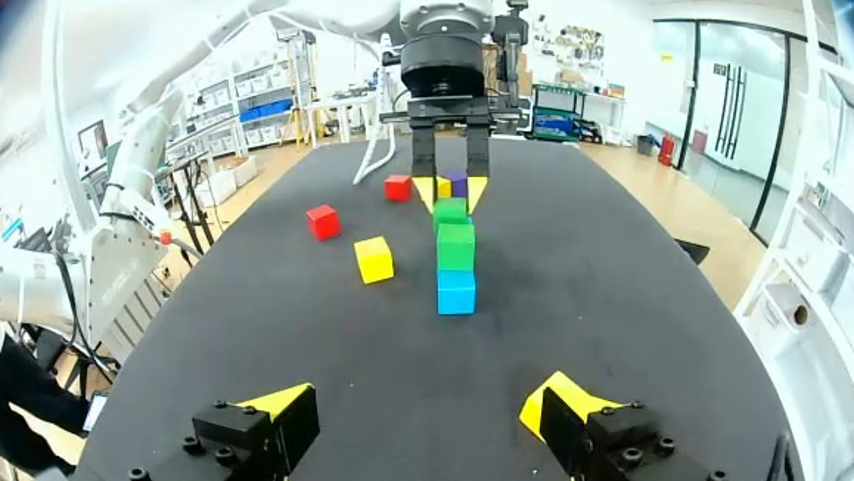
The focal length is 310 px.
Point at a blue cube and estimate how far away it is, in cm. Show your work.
Pixel: (455, 284)
Endpoints: (456, 271), (457, 312)
Size in the image = sqrt((457 - 456)^2 + (312 - 271)^2) = 41 px
Physical size ≈ 3.4 cm
Distance = focal length * physical size / size in the image = 310 * 3.4 / 41 = 25.7 cm
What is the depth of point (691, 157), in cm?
315.6
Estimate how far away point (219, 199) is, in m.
2.43
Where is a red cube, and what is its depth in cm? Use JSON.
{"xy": [323, 220], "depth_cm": 35.1}
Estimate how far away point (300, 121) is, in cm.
351.5
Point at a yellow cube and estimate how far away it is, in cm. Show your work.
Pixel: (373, 254)
Endpoints: (369, 239), (380, 279)
Size in the image = sqrt((380 - 369)^2 + (279 - 239)^2) = 41 px
Physical size ≈ 4.0 cm
Distance = focal length * physical size / size in the image = 310 * 4.0 / 41 = 30.2 cm
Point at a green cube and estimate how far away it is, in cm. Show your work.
Pixel: (455, 238)
Endpoints: (455, 225), (455, 270)
Size in the image = 270 - 225 = 45 px
Physical size ≈ 3.8 cm
Distance = focal length * physical size / size in the image = 310 * 3.8 / 45 = 26.2 cm
